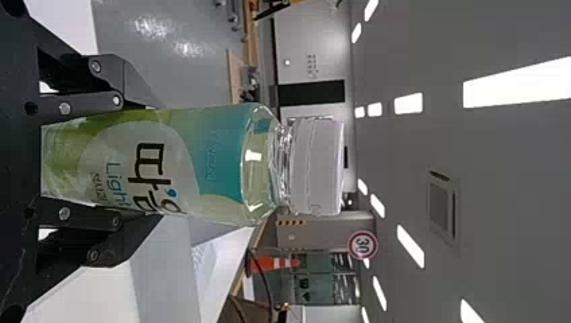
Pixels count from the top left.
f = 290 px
### camera-to-point at (356, 234) minus camera-to-point at (191, 77)?
7.6 ft.

### Does the point at (442, 77) or the point at (345, 280) sit farther from the camera?
The point at (345, 280).

### Where along the depth axis is the point at (469, 128), counting from the camera?
8.9 ft.

### What is the distance between the camera and the point at (465, 241)?
9.4 ft.

### how far away is the point at (470, 291) from the camera in this shot
9.3 ft.

